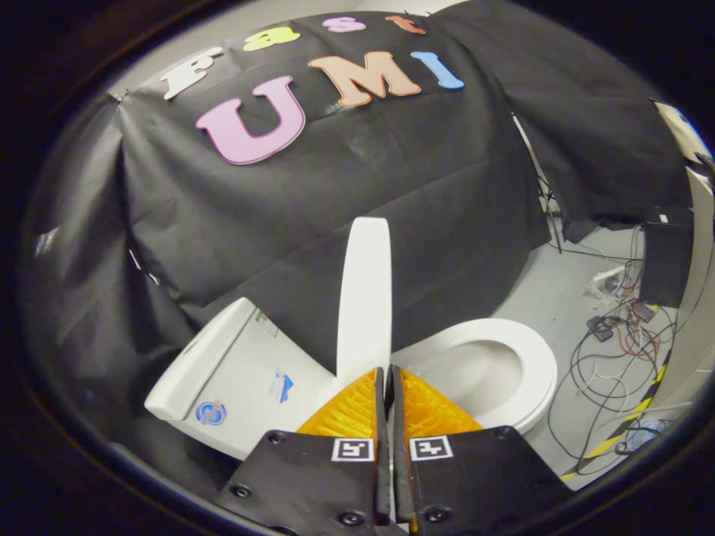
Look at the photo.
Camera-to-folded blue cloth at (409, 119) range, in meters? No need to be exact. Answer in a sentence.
I don't see a folded blue cloth.

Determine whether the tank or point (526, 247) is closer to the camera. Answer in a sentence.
Between the tank and point (526, 247), the lens is nearest to the tank.

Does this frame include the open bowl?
yes

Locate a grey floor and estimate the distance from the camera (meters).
(558, 301), 0.81 m

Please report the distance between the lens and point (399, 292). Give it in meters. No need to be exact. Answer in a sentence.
Measured from the camera, point (399, 292) is 0.78 m away.

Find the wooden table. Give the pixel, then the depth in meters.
I can't answer that: there isn't a wooden table in the photo.

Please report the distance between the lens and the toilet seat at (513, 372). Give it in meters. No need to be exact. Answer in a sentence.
The toilet seat at (513, 372) sits 0.34 m from the camera.

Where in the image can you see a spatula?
I'd need a view that shows the spatula, and this one doesn't.

